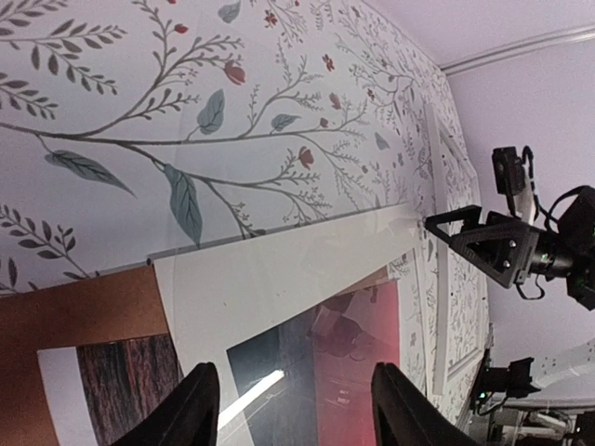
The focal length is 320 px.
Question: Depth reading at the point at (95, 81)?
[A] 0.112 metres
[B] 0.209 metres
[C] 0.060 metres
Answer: [A]

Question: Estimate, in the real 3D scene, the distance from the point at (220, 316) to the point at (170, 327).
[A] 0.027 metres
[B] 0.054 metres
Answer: [A]

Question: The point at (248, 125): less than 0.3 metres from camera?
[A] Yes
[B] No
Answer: [A]

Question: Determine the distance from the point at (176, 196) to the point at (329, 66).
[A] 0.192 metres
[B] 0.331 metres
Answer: [A]

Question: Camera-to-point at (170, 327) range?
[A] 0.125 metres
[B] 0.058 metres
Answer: [A]

